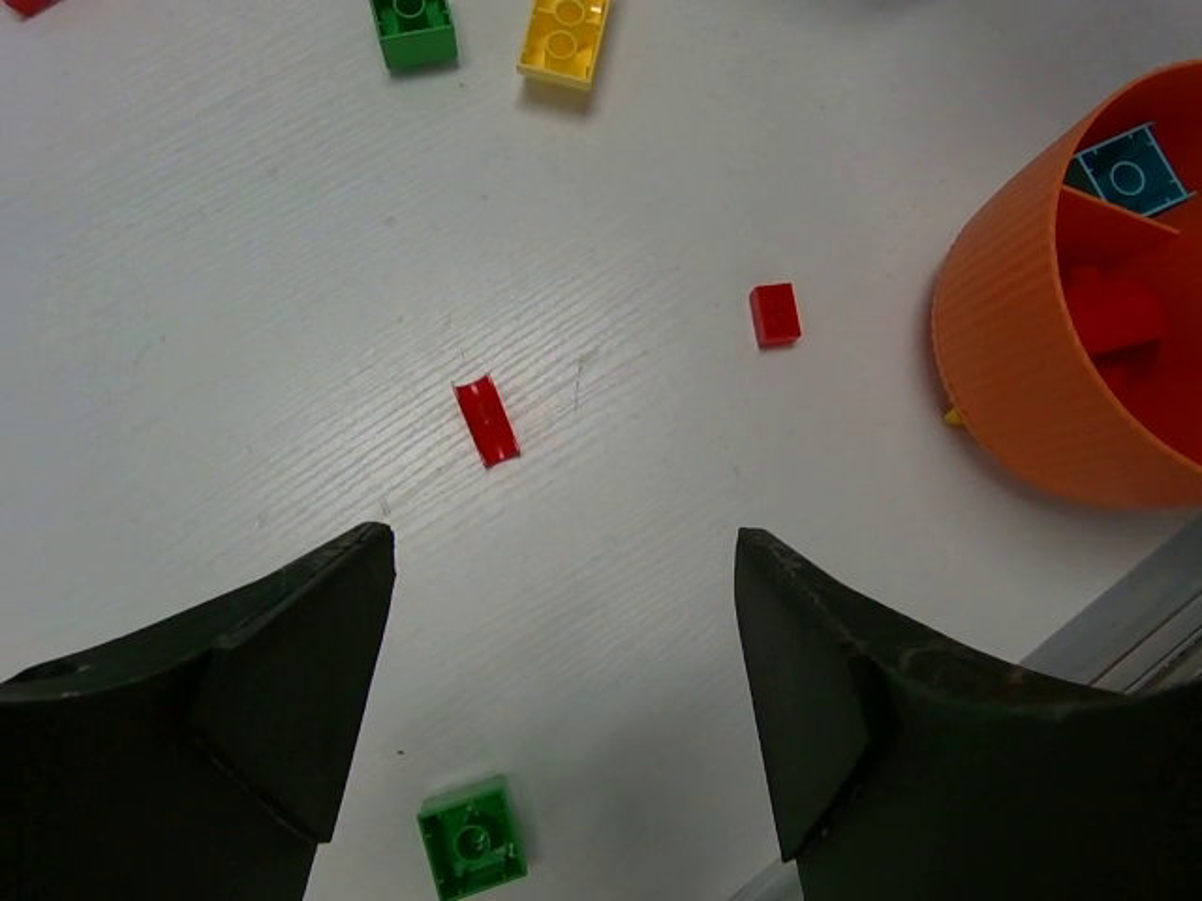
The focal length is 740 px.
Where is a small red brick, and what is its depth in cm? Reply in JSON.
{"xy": [774, 312], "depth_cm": 31.0}
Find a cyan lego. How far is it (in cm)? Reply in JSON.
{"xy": [1131, 173], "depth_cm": 26.6}
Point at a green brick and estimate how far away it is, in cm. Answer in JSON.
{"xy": [466, 839], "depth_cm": 26.2}
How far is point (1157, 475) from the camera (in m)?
0.233
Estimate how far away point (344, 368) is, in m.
0.300
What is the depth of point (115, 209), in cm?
30.2
